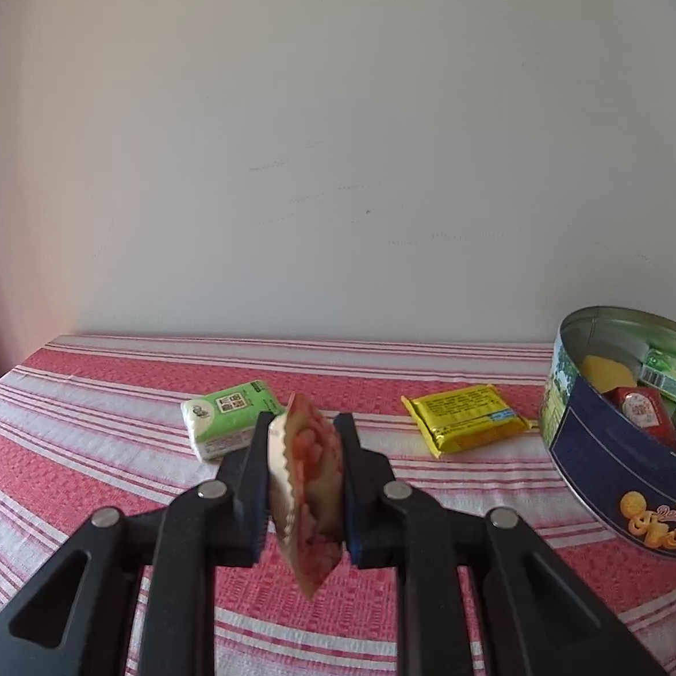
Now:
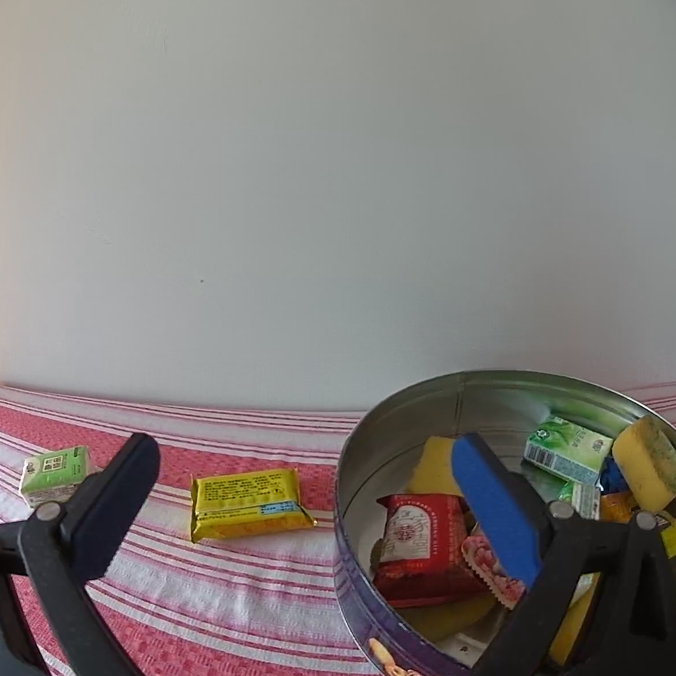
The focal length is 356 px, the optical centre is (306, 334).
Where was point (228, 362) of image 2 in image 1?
[386, 293]
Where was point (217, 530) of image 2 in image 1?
[457, 443]
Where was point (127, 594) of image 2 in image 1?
hidden
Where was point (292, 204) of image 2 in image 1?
[461, 148]
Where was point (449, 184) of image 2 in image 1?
[580, 150]
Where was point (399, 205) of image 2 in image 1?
[546, 162]
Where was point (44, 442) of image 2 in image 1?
[178, 387]
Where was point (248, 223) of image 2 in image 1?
[420, 160]
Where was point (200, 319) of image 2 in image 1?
[362, 250]
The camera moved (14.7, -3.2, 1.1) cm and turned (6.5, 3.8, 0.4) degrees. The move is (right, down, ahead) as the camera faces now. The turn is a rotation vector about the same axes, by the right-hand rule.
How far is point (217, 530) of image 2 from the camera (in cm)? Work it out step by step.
Match in image 1: (457, 443)
Lens distortion: too large to triangulate
Depth ≈ 20.5 cm
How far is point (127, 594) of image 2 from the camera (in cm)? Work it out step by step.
Match in image 1: hidden, so can't triangulate
Depth ≈ 15.4 cm
